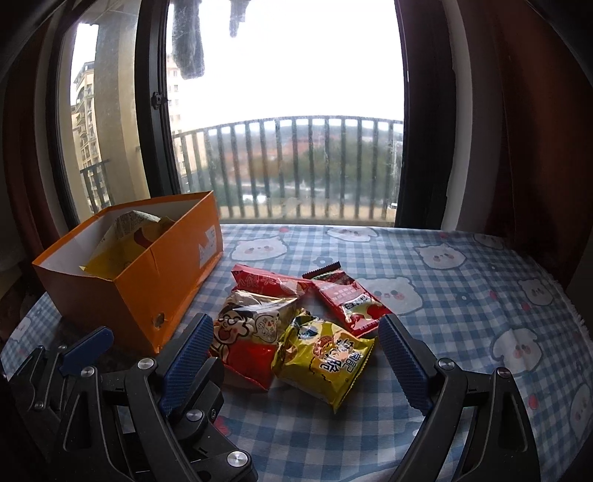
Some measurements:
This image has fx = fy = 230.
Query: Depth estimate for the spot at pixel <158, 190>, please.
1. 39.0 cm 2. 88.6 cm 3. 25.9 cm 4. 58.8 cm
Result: 4.
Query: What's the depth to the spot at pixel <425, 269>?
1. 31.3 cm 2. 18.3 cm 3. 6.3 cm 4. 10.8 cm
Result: 1.
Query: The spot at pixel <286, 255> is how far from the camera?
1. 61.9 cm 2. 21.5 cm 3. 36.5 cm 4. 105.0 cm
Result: 3.
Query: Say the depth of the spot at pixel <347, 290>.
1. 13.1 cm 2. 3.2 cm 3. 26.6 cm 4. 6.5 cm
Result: 3.
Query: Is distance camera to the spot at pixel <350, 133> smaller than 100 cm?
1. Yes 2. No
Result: 1.
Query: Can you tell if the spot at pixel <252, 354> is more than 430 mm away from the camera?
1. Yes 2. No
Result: 2.
